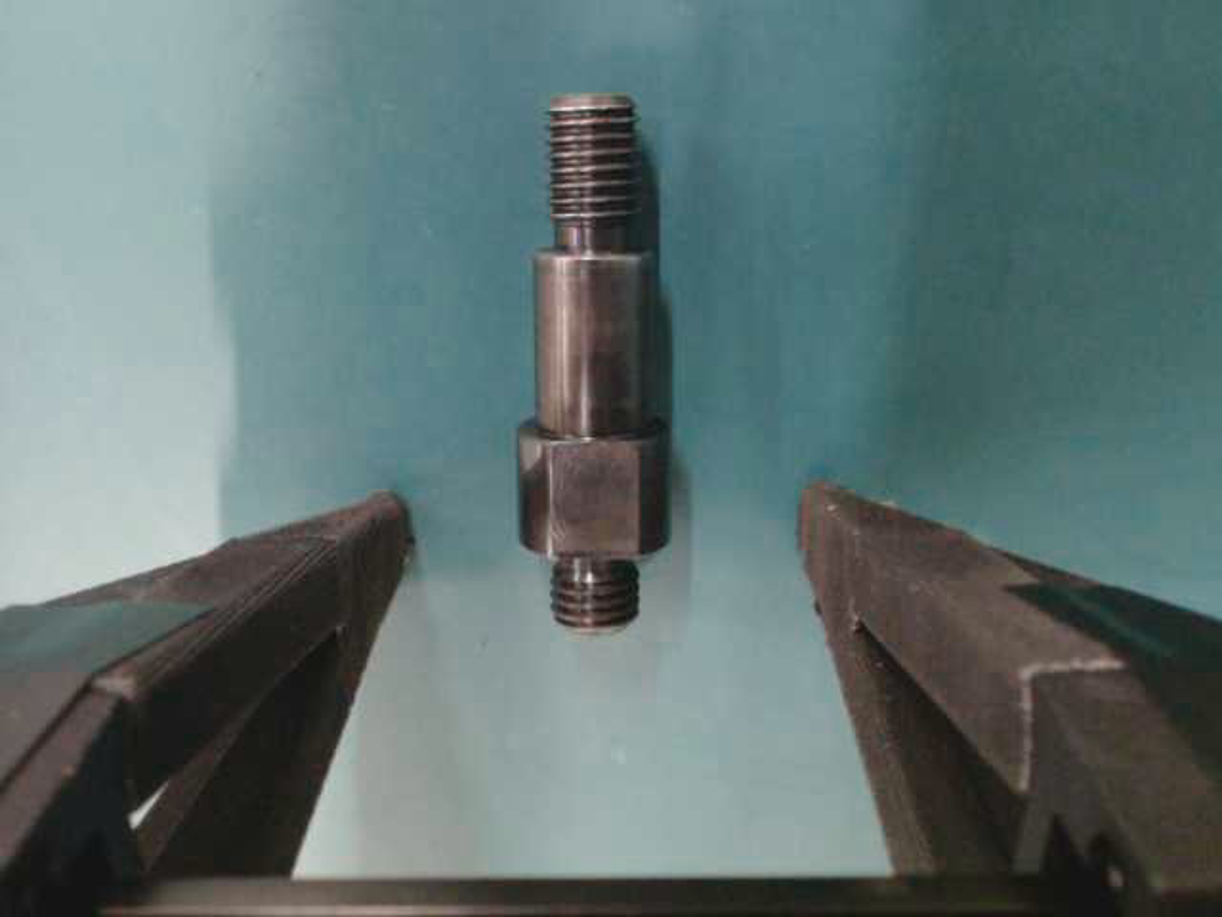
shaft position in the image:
(596, 363)
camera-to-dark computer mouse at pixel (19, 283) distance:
Can't see any dark computer mouse
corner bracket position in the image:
Not found
